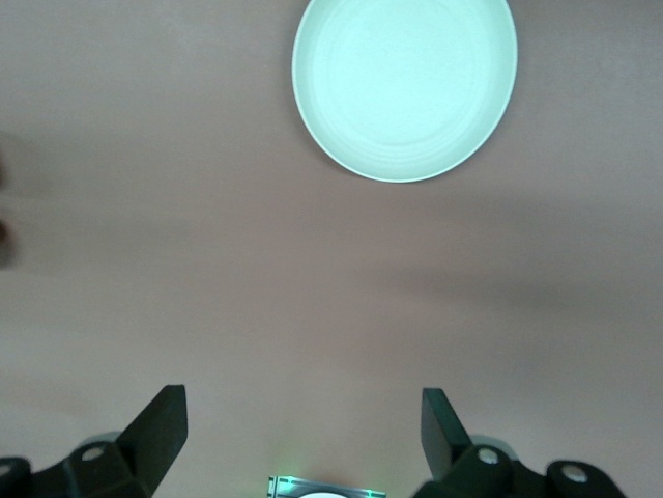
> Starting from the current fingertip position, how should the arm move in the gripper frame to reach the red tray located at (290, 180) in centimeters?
can't see any red tray
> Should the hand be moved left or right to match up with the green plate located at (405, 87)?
right
